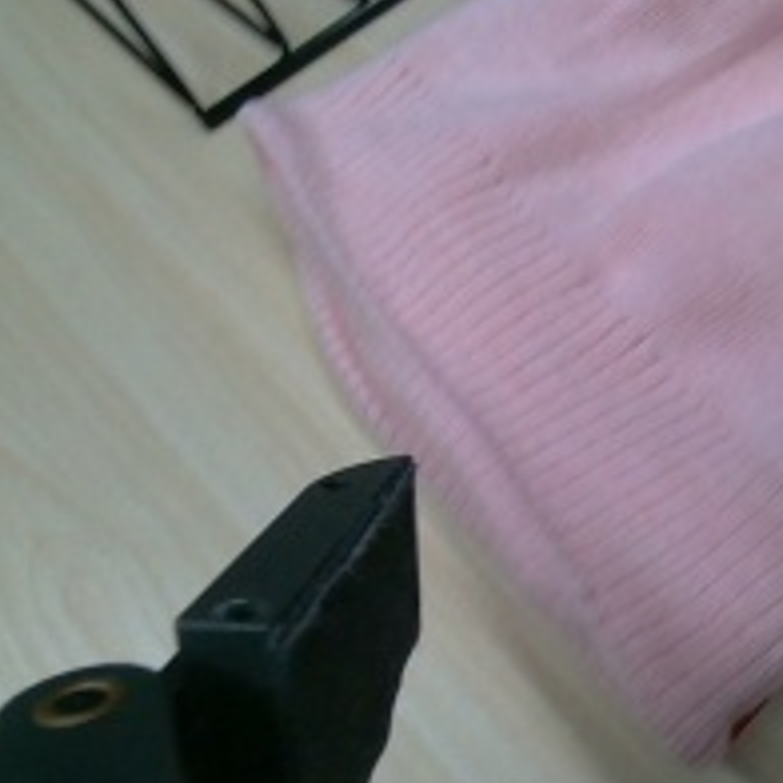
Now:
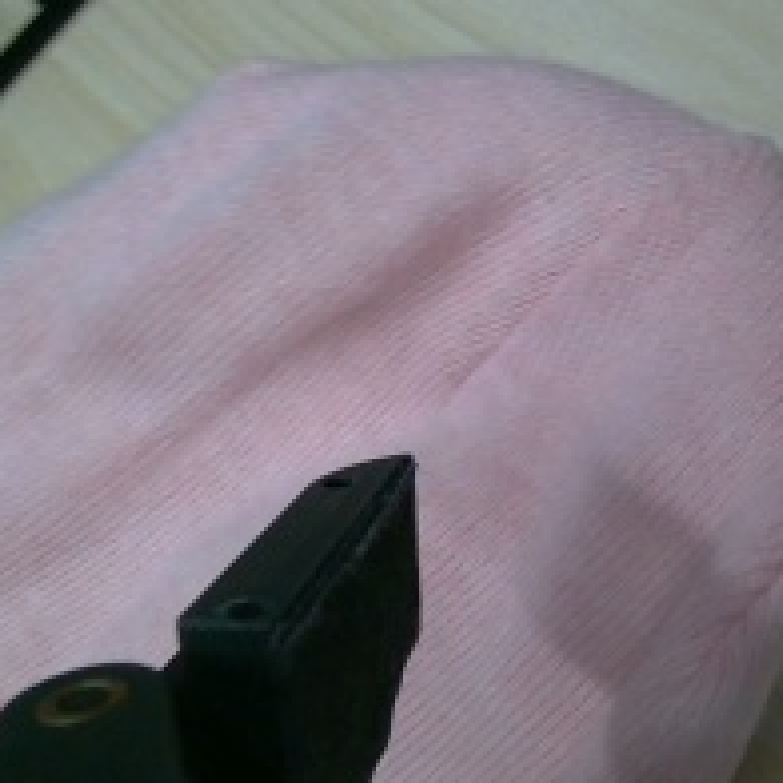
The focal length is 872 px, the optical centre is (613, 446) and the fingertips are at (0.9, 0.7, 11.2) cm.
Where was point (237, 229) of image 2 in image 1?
out of view
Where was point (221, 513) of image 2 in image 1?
[713, 135]
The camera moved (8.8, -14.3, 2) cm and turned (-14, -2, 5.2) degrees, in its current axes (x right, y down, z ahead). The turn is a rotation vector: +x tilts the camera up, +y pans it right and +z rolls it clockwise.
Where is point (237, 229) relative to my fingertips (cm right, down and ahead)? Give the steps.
In image 1: out of view, so can't triangulate
Depth by eye: about 17.8 cm
Right of the camera = (x - centre x) * depth / focal length = (237 - 613) * 17.8 / 872 = -7.7 cm
Down from the camera = (y - centre y) * depth / focal length = (229 - 446) * 17.8 / 872 = -4.4 cm
Offset = (right, down, depth) - fingertips = (-7.7, -4.4, 17.8) - (0.9, 0.7, 11.2) = (-8.6, -5.1, 6.6) cm
Between the fingers? no
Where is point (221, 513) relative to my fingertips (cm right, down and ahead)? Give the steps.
In image 1: (713, 135)
Lens distortion: small
Without the rotation = (713, 135) rotated by (14, 2, -5.2) degrees = (716, -147)
Disparity in y = -147 - 513 = -660 px
Pixels from centre = -147 - 446 = -593 px
Depth = (focal length * move down - pixels from centre * move ahead) / disparity = (872 * (-14.3) - (-593) * 2) / (-660) = (-12469.6 - (-1186)) / (-660) = -11283.6 / (-660) = 17.1 cm
Right of the camera = (x - centre x) * depth / focal length = (221 - 613) * 17.1 / 872 = -7.7 cm
Down from the camera = (y - centre y) * depth / focal length = (513 - 446) * 17.1 / 872 = 1.3 cm
Offset = (right, down, depth) - fingertips = (-7.7, 1.3, 17.1) - (0.9, 0.7, 11.2) = (-8.6, 0.6, 5.9) cm
Between the fingers? no
